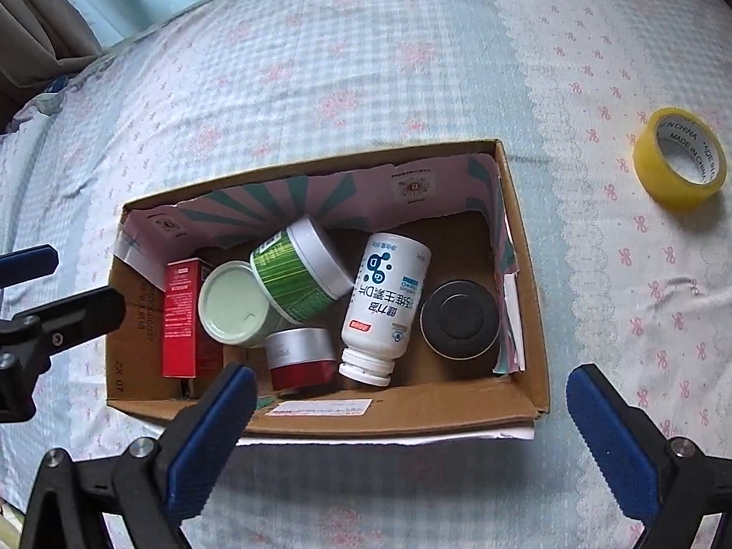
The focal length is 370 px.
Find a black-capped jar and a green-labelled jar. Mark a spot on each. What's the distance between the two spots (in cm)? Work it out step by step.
Black-capped jar: pixel (459, 318), depth ~ 24.1 cm
Green-labelled jar: pixel (300, 273), depth ~ 24.7 cm
Gap across the image ~ 11.2 cm
Depth gap = 24.7 - 24.1 = 0.6 cm
Distance = sqrt(gap across the image**2 + depth gap**2) = sqrt(11.2**2 + 0.6**2) = 11.2 cm
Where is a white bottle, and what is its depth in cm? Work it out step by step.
Pixel: (387, 297)
Edges: (362, 382), (403, 236)
Size in the image = sqrt((403 - 362)**2 + (382 - 236)**2) = 152 px
True size ~ 10.6 cm
Depth = focal length * true size / size in the image = 370 * 10.6 / 152 = 25.8 cm
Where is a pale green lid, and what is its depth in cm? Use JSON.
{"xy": [233, 303], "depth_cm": 26.9}
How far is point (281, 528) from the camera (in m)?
0.246
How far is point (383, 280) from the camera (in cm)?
25.2
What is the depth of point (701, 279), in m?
0.259
